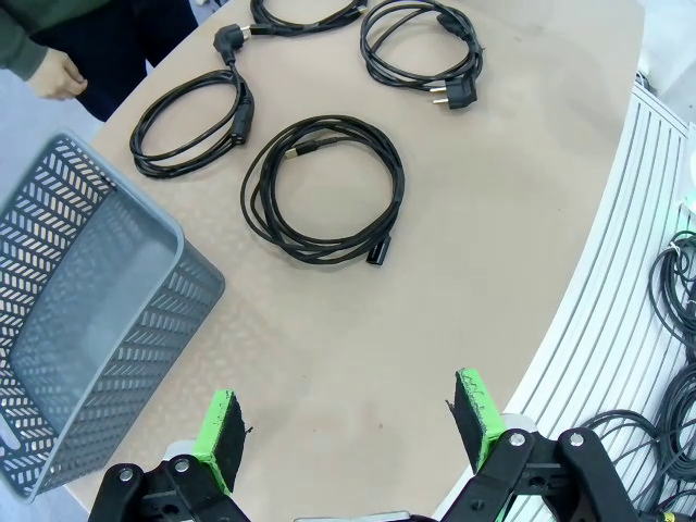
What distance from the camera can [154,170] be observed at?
0.414 m

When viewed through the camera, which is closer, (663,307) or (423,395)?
(423,395)

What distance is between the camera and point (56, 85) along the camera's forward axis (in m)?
0.506

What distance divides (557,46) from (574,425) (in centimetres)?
55.6

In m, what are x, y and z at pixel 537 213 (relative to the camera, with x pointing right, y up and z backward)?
(0.208, 0.058, -0.396)

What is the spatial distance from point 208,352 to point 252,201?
0.162 meters

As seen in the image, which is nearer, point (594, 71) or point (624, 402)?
point (594, 71)

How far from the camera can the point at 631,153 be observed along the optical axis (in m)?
0.571

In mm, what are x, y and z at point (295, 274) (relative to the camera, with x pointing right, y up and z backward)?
(-52, -8, -386)

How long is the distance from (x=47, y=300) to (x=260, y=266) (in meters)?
0.285

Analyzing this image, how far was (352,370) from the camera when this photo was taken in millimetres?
364

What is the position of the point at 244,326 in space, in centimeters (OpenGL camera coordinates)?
(-10.2, -6.0, -37.6)

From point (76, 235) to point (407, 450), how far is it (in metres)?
0.444

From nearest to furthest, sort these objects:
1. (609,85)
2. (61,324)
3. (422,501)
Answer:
(422,501) → (61,324) → (609,85)

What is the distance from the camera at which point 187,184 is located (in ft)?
1.360

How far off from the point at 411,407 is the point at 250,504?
18.8 centimetres

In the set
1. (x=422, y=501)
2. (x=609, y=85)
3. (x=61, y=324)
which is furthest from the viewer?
(x=609, y=85)

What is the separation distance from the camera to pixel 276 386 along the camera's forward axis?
362mm

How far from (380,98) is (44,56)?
0.585 metres

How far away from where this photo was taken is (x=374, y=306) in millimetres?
377

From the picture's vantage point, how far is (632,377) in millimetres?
487

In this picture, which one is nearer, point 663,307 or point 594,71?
point 594,71

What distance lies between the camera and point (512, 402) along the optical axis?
0.492 meters
